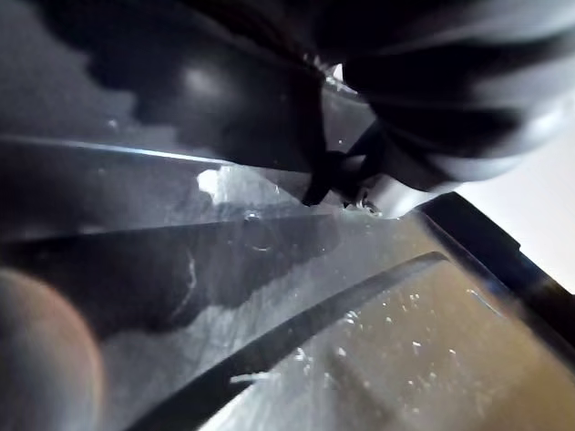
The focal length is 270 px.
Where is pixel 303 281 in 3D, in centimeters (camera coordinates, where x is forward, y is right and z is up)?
(11.5, 0.7, -2.8)

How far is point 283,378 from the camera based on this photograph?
8.1cm

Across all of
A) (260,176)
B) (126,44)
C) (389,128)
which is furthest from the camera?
(260,176)

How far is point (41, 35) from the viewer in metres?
0.054

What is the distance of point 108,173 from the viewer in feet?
0.266

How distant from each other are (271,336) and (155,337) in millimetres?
34

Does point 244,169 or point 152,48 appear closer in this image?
point 152,48

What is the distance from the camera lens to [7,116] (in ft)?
0.201

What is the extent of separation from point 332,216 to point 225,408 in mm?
114

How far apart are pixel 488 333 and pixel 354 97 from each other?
0.559ft

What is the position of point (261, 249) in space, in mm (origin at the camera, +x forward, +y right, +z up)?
(114, -11, -14)

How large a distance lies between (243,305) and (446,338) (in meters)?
0.115

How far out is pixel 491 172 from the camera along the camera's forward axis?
7.9 centimetres

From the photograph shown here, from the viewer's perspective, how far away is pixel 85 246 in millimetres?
78

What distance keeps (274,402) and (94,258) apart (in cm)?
6.3

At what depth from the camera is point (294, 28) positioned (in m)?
0.064

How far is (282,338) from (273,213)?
2.29 inches

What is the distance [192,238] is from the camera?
100 millimetres

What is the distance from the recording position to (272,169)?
0.129 meters

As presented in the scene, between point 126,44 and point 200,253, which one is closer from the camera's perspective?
point 126,44

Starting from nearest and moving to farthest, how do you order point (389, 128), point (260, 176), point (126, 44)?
point (126, 44)
point (389, 128)
point (260, 176)

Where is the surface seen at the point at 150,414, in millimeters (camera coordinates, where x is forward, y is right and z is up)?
(61, -30, -44)

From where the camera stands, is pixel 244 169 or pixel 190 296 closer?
pixel 190 296
